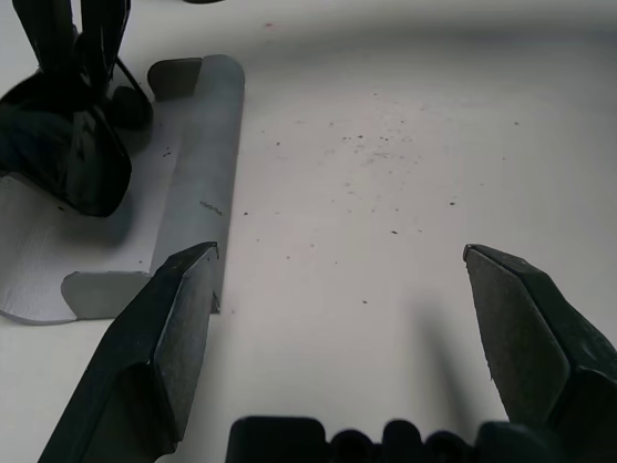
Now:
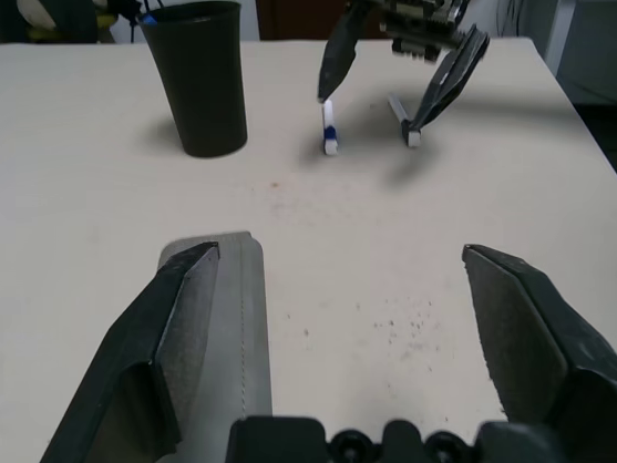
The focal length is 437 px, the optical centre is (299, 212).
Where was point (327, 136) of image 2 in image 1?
out of view
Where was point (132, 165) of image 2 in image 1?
hidden
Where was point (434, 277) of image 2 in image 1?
[415, 101]
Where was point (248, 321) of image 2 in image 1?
[220, 124]
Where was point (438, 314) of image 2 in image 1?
[412, 131]
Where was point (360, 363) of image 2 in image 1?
[329, 169]
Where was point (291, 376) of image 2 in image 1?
[262, 178]
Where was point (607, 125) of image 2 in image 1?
out of view
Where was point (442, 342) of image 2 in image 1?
[411, 153]
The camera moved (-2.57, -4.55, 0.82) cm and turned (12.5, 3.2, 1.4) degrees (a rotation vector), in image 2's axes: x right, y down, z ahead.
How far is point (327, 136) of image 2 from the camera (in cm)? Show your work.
In image 1: out of view, so can't triangulate
Estimated depth: about 37.0 cm
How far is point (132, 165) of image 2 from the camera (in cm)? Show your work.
In image 1: hidden, so can't triangulate
Estimated depth: about 38.2 cm
